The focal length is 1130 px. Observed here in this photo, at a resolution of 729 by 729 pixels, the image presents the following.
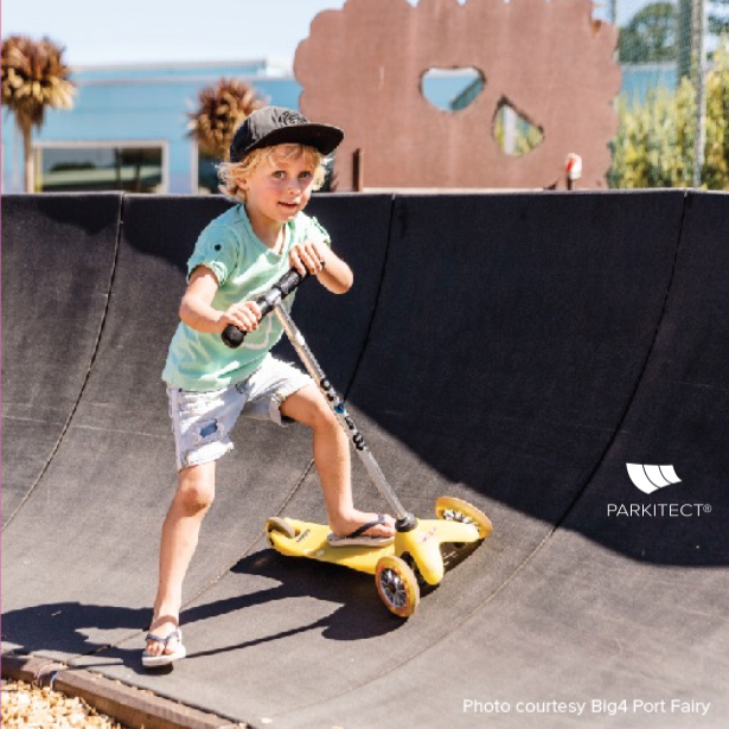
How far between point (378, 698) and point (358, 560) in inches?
36.0

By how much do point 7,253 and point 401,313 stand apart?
2.83 metres

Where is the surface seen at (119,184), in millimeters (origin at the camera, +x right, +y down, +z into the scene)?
(-10181, -7476, 46812)

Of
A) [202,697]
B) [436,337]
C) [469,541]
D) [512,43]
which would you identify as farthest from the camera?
[512,43]

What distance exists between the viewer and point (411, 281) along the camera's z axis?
5.67m

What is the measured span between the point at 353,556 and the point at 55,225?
3.44 m

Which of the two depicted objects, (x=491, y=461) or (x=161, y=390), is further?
(x=161, y=390)

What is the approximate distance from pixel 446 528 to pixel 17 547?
215cm

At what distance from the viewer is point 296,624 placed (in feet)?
14.1

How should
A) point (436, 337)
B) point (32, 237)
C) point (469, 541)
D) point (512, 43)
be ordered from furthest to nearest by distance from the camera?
point (512, 43)
point (32, 237)
point (436, 337)
point (469, 541)

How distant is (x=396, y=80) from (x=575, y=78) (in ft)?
8.10

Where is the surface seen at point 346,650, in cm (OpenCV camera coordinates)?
(-6, 103, 405)

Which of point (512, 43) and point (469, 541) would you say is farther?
point (512, 43)

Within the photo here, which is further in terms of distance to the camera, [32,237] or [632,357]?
[32,237]

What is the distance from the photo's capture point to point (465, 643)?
3959 mm

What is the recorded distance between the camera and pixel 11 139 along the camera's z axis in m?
47.1

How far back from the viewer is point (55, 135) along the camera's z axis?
47.5m

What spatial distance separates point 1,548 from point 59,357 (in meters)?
1.49

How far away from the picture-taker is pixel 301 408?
4426 mm

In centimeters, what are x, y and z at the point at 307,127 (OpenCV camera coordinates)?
(-20, -84, 402)

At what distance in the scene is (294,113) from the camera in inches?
164

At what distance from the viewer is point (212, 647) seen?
4.18 meters

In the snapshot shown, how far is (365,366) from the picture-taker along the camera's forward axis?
564 cm
